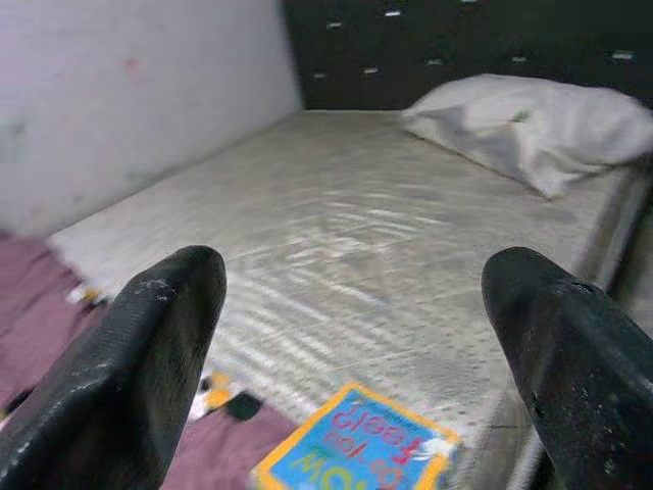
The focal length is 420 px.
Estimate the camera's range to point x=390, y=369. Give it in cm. 54.5 centimeters
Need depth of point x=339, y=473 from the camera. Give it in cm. 42.6 centimeters
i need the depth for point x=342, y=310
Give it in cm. 65.8 centimeters
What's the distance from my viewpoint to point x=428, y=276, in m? 0.691 meters
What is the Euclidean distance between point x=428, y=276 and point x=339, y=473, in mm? 356 millimeters
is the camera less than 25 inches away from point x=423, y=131 nope
